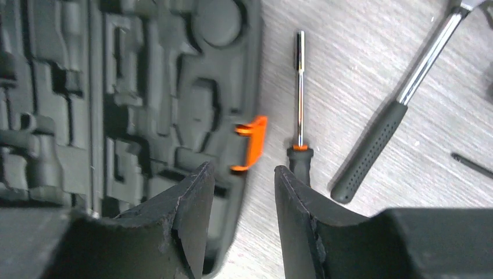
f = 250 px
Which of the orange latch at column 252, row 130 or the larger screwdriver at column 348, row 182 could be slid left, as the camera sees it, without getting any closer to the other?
the orange latch
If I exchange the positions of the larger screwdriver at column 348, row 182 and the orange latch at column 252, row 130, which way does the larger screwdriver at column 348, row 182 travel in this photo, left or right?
left
